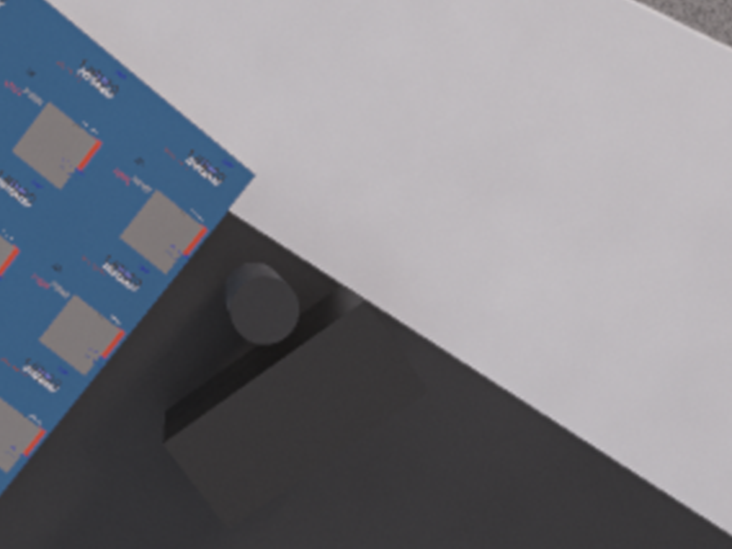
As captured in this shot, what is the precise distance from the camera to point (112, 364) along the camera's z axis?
41.4 centimetres

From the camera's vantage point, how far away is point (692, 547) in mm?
475

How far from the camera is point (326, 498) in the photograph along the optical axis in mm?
439

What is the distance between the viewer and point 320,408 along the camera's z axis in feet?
1.24

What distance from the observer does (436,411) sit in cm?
44.5

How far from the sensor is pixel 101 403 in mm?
415

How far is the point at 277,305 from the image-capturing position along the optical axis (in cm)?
36.5

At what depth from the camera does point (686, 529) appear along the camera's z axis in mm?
474

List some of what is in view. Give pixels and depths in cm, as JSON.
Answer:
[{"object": "cylinder", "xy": [261, 302], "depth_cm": 36.4}]
